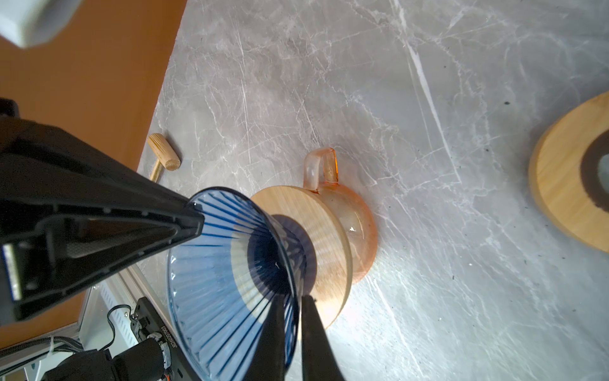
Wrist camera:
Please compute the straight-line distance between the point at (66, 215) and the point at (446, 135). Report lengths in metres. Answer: about 0.254 metres
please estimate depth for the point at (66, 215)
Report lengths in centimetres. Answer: about 7.9 centimetres
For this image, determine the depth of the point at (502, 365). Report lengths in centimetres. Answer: about 17.8 centimetres
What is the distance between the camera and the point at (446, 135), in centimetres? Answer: about 19.6 centimetres
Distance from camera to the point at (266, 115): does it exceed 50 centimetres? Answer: no
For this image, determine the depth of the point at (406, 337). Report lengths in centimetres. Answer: about 20.8 centimetres
